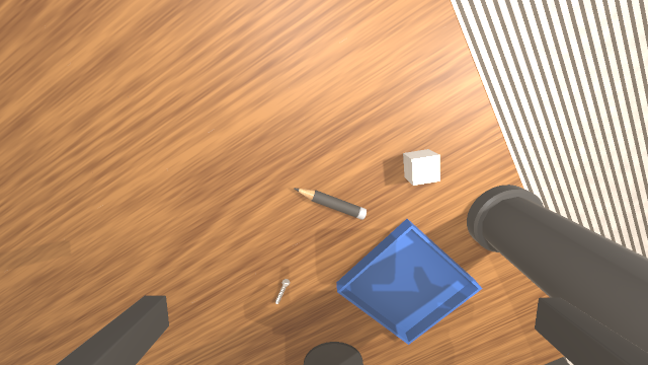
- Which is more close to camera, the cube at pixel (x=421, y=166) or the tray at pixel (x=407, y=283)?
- the cube
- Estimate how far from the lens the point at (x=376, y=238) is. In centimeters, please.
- 35.9 cm
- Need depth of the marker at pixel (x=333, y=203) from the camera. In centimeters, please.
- 32.4 cm
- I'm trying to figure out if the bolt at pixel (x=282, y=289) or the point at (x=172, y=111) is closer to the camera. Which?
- the point at (x=172, y=111)
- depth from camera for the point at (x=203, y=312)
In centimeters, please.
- 39.3 cm
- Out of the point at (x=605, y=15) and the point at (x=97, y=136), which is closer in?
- the point at (x=97, y=136)
